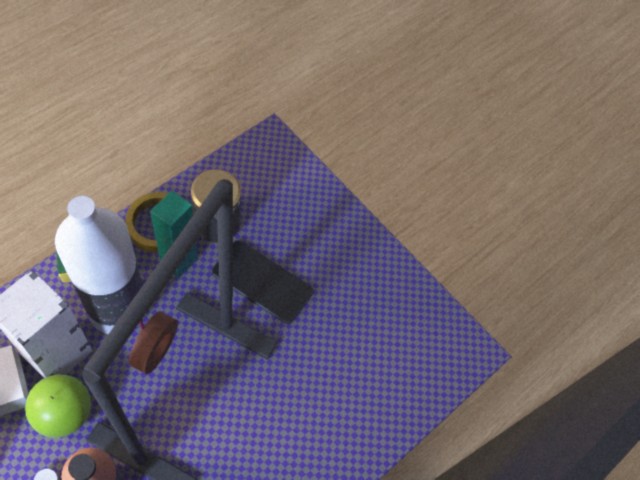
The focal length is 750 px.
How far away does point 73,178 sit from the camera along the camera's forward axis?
6.883ft

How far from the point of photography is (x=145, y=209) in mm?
1215

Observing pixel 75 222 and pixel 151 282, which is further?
pixel 75 222

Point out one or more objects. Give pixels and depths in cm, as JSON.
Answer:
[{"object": "box", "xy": [42, 326], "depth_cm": 92.4}, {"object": "phone", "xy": [267, 283], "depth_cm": 117.1}]

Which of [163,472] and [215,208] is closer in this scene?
[215,208]

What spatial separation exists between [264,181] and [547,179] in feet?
4.174

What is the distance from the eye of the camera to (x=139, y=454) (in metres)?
0.968

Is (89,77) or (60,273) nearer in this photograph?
(60,273)

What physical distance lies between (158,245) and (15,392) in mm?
279

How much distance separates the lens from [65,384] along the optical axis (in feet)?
3.300

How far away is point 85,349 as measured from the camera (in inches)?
42.41

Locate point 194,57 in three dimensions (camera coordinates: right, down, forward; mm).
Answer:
(-389, -566, 2332)

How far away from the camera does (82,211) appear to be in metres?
0.858

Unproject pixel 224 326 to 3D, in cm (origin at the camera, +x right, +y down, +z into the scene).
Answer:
(-14.2, 12.8, 111.5)

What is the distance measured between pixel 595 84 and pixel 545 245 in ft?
2.133

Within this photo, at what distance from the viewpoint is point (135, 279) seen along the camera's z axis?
101.6 centimetres

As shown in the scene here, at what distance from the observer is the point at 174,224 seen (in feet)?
3.340

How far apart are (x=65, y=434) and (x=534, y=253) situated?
59.11 inches
